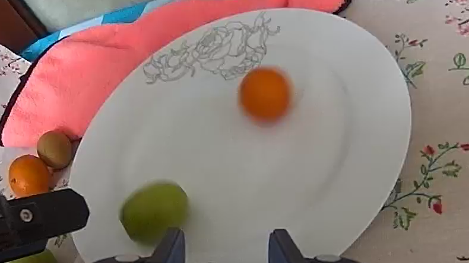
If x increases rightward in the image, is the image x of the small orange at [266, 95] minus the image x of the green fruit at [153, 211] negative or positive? Positive
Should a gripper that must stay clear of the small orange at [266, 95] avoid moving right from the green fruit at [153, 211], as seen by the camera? Yes
